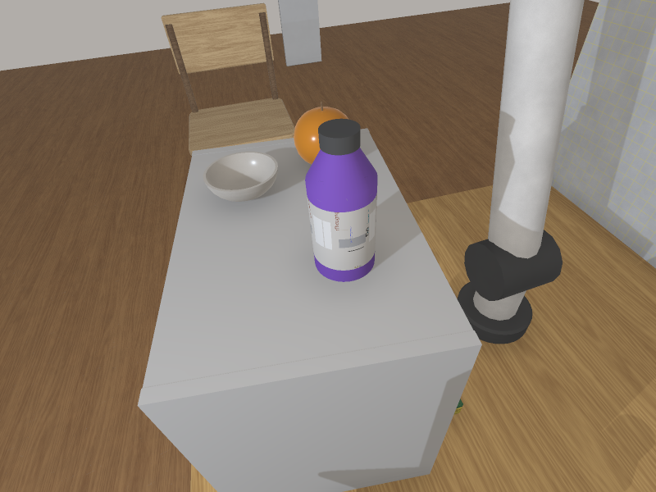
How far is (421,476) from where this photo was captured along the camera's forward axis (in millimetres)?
491

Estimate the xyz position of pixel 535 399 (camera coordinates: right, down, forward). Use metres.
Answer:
(0.307, 0.227, 0.554)

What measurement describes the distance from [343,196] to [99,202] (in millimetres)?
2207

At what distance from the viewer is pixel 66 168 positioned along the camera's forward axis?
236.8 centimetres

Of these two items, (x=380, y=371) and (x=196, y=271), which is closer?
(x=380, y=371)

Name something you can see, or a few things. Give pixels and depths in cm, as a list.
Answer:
- bowl (241, 175): 46.2 cm
- bottle (342, 203): 27.5 cm

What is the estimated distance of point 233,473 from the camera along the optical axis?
1.242 ft

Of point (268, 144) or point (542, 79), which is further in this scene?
point (268, 144)

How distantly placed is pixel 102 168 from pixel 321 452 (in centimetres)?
251.1

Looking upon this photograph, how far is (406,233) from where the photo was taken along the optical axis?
37.6cm

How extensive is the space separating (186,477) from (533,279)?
3.439 ft

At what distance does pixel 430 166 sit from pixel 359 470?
1.920 metres

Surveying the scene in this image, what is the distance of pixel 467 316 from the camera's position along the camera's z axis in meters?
0.628

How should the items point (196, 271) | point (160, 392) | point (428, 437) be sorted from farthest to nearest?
point (428, 437), point (196, 271), point (160, 392)

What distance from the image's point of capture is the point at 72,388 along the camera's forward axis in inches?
49.93

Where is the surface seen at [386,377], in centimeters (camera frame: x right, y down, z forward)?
(4.6, 10.2, 29.2)

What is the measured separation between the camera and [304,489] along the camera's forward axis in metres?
0.453

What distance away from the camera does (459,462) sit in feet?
1.643
